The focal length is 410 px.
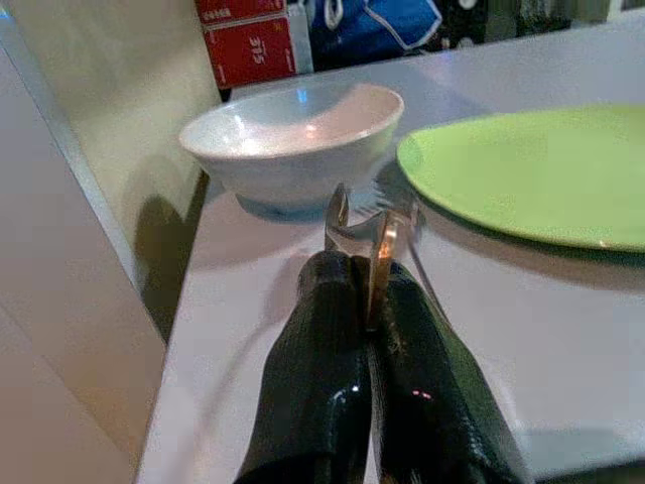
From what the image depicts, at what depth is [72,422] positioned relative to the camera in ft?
1.09

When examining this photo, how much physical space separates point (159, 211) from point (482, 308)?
0.26 m

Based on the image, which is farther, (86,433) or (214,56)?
(214,56)

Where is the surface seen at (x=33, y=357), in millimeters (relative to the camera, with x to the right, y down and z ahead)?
(-202, 85, 283)

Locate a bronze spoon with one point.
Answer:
(384, 242)

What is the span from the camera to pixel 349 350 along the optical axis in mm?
64

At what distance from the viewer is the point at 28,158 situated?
0.20m

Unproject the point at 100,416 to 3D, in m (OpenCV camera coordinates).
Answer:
(-0.179, 0.145, 0.326)

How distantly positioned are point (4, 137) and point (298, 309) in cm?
19.7

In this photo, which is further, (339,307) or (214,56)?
(214,56)

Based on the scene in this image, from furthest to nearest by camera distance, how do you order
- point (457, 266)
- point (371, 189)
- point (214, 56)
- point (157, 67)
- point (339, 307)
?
point (214, 56) > point (157, 67) > point (371, 189) > point (457, 266) > point (339, 307)

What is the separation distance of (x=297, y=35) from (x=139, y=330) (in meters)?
0.58

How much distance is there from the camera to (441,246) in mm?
212

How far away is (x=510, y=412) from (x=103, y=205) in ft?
0.79

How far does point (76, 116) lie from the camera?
239 mm

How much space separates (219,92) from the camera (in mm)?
703

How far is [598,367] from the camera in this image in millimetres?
141

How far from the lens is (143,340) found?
0.911ft
